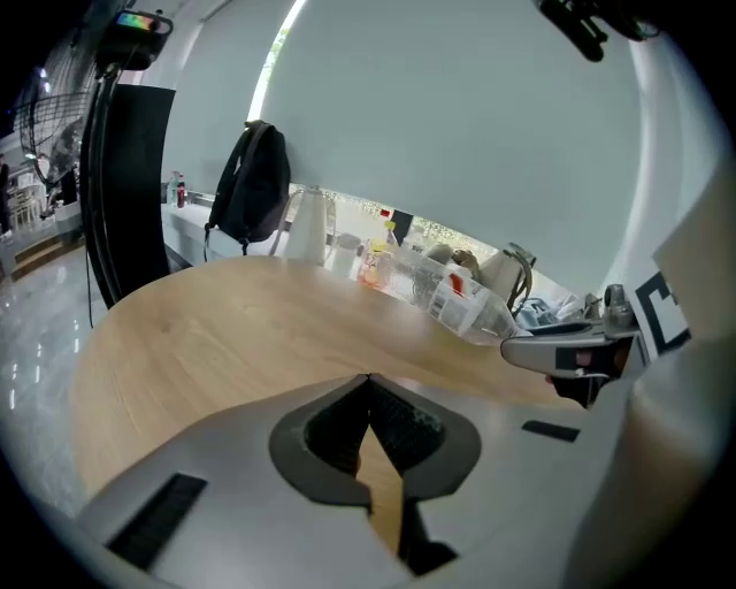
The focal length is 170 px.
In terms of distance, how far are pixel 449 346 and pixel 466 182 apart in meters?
0.499

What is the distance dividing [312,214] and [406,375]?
1.264 ft

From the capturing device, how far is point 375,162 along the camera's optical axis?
1.684 feet

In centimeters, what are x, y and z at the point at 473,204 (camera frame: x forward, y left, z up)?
(46.4, -34.1, 28.0)

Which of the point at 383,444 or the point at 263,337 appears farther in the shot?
the point at 263,337

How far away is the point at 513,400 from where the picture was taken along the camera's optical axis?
0.640 feet

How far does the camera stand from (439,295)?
0.194 meters

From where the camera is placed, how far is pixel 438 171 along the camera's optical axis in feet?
1.517

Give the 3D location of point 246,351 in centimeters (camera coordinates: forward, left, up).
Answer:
(17.4, 13.7, -6.8)

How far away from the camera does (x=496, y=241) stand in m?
0.479

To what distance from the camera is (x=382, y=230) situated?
0.461 m

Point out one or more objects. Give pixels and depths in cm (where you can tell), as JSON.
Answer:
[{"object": "black panel", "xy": [133, 197]}, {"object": "black backpack", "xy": [254, 184], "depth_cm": 50.9}]

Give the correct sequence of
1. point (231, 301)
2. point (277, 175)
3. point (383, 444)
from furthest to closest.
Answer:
1. point (277, 175)
2. point (231, 301)
3. point (383, 444)

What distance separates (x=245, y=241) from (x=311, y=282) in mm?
400

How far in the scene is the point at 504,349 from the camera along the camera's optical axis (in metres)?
0.146

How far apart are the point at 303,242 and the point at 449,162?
50.4 centimetres

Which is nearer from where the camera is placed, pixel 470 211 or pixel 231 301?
pixel 231 301

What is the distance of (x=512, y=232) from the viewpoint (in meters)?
0.450
